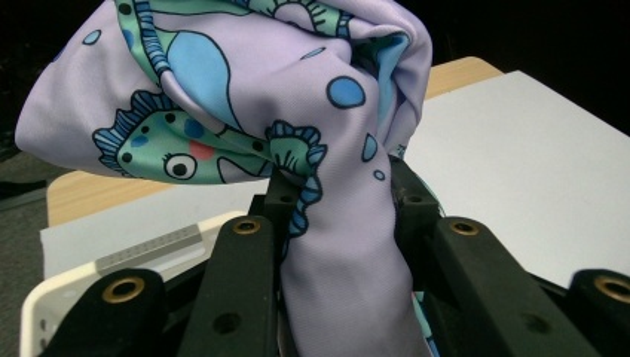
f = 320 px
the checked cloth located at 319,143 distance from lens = checked cloth not found
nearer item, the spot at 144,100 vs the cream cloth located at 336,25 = no cream cloth visible
